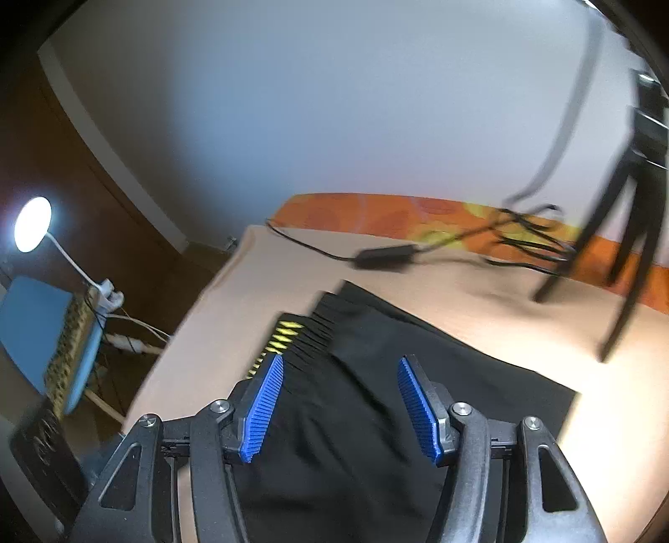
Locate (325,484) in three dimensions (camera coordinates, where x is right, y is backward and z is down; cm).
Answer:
(-0.9, -15.7, 15.0)

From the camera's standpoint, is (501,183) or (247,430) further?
(501,183)

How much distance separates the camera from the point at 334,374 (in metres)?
0.214

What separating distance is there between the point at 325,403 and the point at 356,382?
0.105 ft

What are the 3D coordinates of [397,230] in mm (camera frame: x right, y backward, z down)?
(73, -299, -72)

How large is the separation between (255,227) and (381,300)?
0.291m

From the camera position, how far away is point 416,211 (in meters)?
0.307

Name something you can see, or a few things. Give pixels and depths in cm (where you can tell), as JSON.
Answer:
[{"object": "tripod", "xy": [618, 259]}, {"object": "orange patterned sheet", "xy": [376, 213], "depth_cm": 33.4}]

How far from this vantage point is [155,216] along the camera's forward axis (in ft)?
3.758

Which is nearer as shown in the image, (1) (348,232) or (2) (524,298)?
(2) (524,298)

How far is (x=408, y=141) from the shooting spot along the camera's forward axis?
0.261 metres

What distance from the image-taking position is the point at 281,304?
0.294 m

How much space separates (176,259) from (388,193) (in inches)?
55.92

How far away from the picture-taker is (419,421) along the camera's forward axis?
80mm

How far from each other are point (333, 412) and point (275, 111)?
1.314 ft

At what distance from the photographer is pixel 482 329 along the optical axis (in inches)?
7.48

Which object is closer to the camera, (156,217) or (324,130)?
(324,130)

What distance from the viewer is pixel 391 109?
0.234 m
